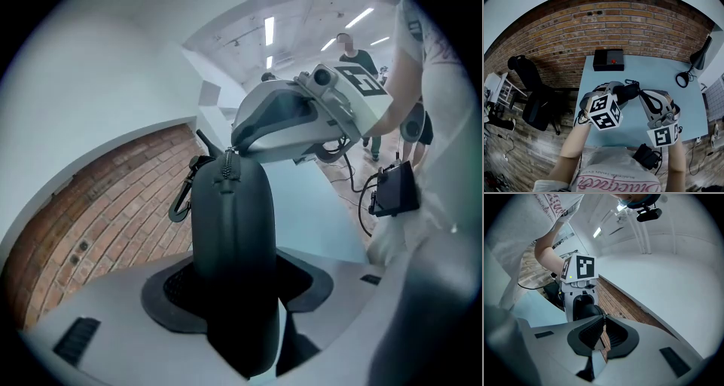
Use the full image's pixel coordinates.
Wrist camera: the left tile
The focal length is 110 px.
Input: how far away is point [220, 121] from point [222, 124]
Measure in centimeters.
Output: roughly 4.9 centimeters
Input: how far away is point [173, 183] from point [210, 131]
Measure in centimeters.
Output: roughly 61.3 centimeters
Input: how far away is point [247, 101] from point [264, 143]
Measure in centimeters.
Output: roughly 4.6 centimeters
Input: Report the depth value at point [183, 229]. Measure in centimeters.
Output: roughly 64.3 centimeters
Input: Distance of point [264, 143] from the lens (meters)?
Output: roughly 0.077 meters
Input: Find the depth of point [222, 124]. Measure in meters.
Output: roughly 1.126 meters
